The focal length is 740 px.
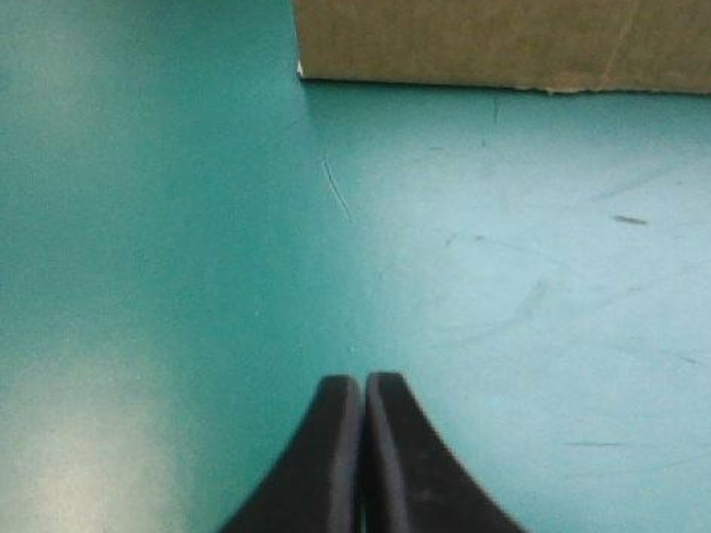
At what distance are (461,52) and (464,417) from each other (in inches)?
3.99

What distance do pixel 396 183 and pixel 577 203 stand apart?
0.172 ft

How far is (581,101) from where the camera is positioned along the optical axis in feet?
0.72

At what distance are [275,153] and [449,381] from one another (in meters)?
0.08

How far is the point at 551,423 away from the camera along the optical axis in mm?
204

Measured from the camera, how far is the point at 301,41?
0.21 meters

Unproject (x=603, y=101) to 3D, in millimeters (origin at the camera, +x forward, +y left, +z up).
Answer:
(221, -73, 49)

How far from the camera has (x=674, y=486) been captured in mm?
199

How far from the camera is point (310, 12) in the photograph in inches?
7.75

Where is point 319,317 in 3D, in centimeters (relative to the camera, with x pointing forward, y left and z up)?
(21.3, 1.0, -1.5)

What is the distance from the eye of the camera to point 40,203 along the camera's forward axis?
0.23 m

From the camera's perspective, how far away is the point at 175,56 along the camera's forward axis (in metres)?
0.23

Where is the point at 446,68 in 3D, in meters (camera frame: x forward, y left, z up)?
(0.215, -0.026, 0.058)

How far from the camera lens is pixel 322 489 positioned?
8.4 centimetres

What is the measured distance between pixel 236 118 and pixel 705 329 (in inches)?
5.81

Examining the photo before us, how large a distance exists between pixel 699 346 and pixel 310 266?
10.9 centimetres

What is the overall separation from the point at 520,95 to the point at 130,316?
5.19 inches

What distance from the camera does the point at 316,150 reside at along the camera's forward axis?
22.3cm
